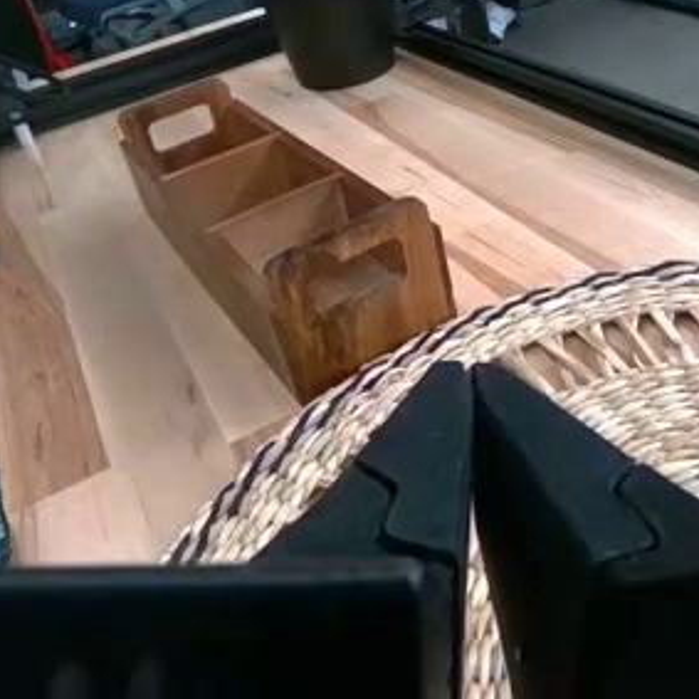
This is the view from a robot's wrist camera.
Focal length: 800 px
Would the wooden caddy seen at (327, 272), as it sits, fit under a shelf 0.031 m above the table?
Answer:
No
